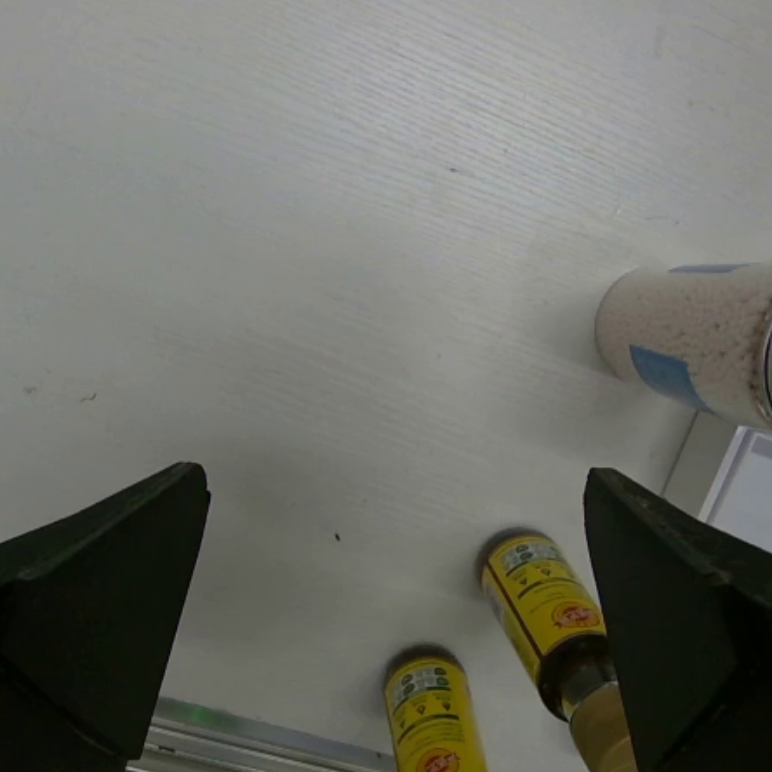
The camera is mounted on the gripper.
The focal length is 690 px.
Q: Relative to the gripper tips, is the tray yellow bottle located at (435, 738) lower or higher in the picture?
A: Lower.
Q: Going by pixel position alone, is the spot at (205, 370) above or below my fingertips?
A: Above.
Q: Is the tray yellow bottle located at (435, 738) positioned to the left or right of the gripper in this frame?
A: Right.
